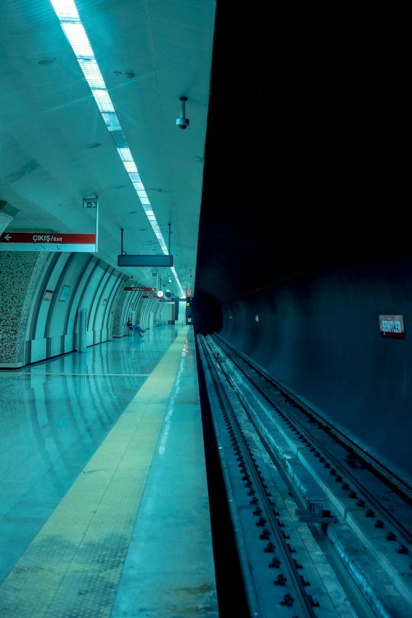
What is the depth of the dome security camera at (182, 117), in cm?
487.9
